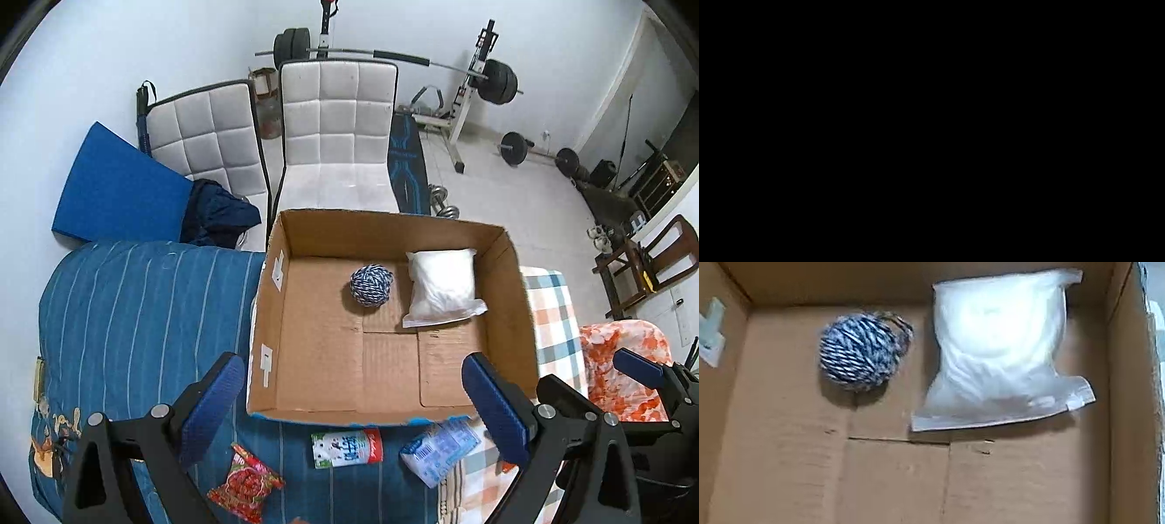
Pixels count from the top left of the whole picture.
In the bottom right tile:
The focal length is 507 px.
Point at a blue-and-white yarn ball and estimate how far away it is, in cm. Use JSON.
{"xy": [861, 349], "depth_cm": 34.8}
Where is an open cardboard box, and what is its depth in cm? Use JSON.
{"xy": [1131, 412], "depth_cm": 30.8}
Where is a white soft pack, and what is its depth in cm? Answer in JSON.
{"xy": [997, 349], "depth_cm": 33.1}
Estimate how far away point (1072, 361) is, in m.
0.39
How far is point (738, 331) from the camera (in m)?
0.40
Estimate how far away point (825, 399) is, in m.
0.39
